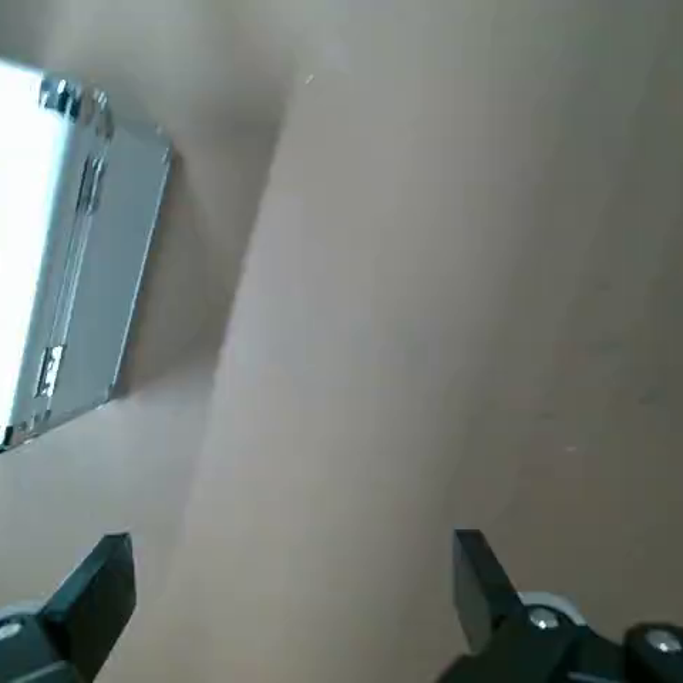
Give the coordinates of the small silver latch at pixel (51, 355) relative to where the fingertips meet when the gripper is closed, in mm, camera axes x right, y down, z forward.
(-185, -47, 230)
